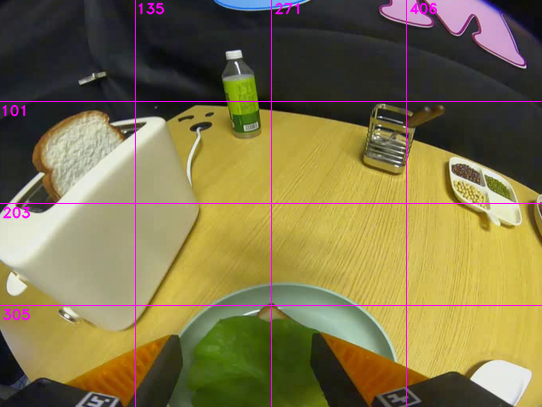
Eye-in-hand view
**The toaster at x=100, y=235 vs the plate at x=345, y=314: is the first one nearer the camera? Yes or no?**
yes

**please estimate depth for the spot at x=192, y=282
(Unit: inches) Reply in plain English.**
I'd estimate 11.0 inches.

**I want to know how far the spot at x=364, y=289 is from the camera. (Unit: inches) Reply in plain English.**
10.1 inches, roughly.

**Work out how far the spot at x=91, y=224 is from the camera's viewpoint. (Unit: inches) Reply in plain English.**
The spot at x=91, y=224 sits about 6.5 inches away.

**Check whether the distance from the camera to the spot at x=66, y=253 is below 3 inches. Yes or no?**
no

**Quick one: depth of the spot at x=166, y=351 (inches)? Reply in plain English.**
Approximately 4.2 inches.

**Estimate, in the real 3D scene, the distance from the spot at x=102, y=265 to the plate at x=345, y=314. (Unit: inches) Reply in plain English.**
approx 8.8 inches

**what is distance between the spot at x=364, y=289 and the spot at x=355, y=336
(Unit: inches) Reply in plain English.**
Looks like 2.7 inches.

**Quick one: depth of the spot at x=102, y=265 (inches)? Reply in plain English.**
I'd estimate 7.0 inches.

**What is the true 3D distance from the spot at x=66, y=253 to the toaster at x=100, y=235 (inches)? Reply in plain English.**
Approximately 1.4 inches.

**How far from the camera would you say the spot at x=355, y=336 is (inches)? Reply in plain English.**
I'd say 7.9 inches.

